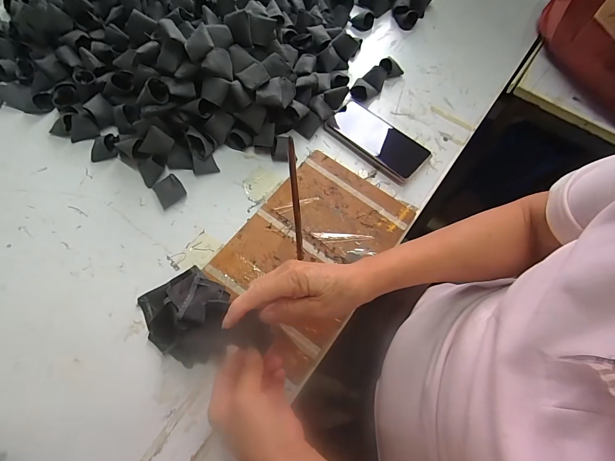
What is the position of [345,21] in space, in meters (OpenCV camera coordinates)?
(0.072, -0.397, 0.623)

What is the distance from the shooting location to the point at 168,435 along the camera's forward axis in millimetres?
358

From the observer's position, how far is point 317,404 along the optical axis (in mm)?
573

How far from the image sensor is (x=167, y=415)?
0.365 m

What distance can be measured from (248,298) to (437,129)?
43.1 cm

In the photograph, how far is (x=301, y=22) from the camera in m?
0.554

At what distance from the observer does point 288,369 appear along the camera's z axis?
14.88 inches

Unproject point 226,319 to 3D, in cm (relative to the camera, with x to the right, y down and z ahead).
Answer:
(-7.0, 7.7, 28.4)

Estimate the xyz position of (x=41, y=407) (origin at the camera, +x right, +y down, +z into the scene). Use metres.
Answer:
(-0.295, 0.196, 0.364)

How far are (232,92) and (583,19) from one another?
0.565 meters

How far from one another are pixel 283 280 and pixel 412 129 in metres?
0.380

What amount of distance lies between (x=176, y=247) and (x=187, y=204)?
0.066 meters

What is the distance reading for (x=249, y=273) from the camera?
0.420 m

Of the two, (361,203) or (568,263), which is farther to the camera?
(361,203)

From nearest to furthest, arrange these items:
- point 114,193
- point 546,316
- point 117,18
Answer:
1. point 546,316
2. point 114,193
3. point 117,18

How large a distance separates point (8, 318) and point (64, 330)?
73 mm

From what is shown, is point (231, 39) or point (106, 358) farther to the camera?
point (231, 39)

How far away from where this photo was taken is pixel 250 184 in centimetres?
49.0

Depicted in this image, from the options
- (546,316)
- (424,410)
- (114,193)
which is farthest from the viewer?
(114,193)

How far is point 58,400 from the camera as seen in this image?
368mm

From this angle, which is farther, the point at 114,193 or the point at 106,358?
the point at 114,193

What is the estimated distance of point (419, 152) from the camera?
51.0 centimetres

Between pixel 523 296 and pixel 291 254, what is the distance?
0.849ft
